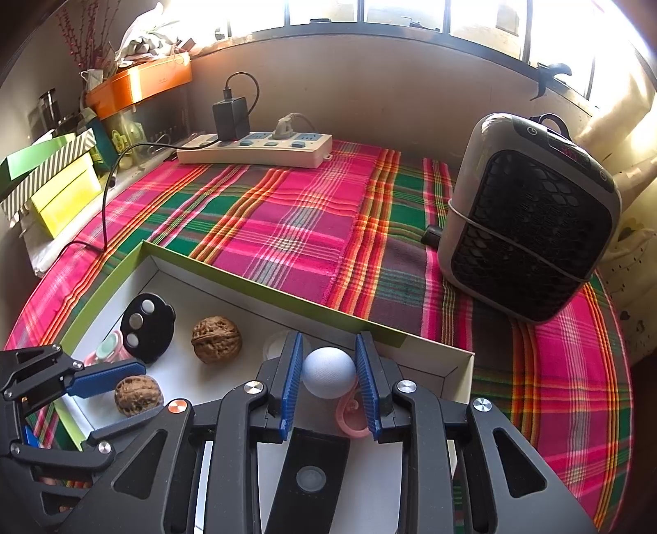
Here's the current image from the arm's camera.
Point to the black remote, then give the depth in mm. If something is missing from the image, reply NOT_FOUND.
[306, 481], 81 millimetres
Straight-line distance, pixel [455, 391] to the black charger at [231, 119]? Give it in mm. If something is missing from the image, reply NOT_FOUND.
Best guess: 397 millimetres.
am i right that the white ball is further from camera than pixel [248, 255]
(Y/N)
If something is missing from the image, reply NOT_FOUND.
N
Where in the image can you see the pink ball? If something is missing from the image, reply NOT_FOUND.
NOT_FOUND
